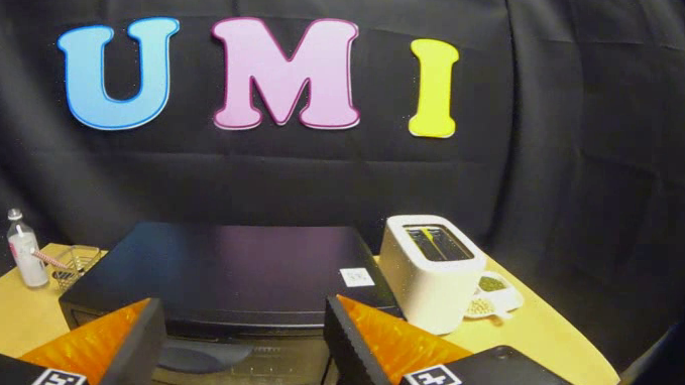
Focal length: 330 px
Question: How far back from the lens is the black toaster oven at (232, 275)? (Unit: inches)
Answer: Its depth is about 12.2 in.

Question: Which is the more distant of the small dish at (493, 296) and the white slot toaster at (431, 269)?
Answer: Farther: the small dish

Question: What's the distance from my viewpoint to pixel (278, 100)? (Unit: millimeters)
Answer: 736 mm, roughly.

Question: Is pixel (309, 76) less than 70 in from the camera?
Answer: yes

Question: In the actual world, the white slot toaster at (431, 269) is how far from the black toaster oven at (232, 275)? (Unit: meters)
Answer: About 0.254 m apart.

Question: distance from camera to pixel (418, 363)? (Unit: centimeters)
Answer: Around 9.4 cm.

